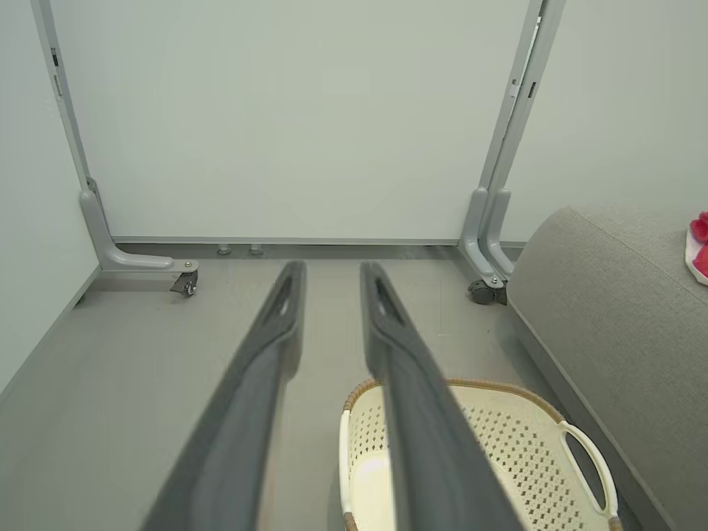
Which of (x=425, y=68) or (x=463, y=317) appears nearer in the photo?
(x=425, y=68)

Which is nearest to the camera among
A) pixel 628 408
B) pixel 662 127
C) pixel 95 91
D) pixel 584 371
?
pixel 628 408

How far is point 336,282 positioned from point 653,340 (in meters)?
0.629

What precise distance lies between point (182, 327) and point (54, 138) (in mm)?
431

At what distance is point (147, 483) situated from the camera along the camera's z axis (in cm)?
49.8

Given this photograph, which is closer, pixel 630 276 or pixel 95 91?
pixel 630 276

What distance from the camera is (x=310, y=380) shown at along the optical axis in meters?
0.683

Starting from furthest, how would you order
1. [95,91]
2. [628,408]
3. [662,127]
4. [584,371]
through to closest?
[662,127], [95,91], [584,371], [628,408]

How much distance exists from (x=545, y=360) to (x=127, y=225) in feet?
3.124

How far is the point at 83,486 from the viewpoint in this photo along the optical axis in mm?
480

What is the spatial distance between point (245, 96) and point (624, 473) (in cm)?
90.3

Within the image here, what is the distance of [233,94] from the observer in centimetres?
73.1

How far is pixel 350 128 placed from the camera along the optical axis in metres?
0.821

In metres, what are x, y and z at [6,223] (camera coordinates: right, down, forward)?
(-0.512, -0.062, 0.473)

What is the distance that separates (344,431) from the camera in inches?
16.37

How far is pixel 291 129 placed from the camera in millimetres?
795

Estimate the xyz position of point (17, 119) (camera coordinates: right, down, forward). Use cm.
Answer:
(-51.1, -22.2, 48.2)

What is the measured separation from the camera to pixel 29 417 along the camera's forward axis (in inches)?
21.51

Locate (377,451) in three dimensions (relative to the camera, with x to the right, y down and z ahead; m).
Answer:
(0.034, 0.278, 0.548)

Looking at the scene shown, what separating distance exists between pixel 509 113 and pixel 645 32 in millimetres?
334

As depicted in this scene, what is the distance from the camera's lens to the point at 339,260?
3.344 ft

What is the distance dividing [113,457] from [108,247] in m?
0.431

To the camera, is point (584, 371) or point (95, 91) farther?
point (95, 91)
